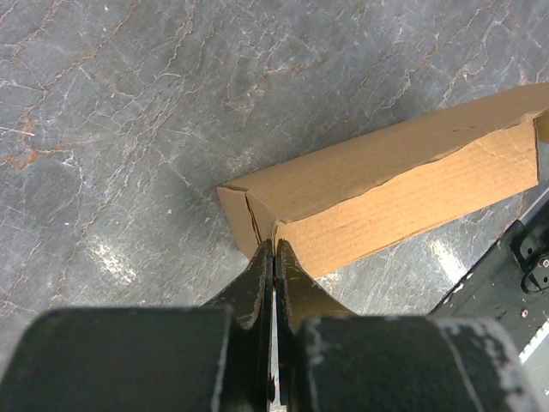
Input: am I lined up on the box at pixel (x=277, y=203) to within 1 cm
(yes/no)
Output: No
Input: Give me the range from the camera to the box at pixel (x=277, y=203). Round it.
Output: Somewhere near 13 cm.
